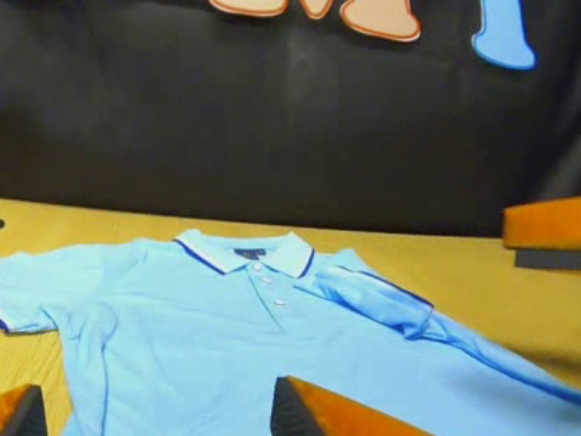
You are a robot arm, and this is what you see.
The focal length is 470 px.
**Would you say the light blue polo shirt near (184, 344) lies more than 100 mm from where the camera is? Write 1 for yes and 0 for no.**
1

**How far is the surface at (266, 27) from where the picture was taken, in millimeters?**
About 588 mm.

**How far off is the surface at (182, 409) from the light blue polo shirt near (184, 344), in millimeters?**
About 76 mm.

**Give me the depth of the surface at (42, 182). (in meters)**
About 0.584 m.

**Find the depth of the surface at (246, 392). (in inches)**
About 9.9 in.

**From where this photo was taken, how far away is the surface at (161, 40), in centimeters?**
About 55.7 cm.

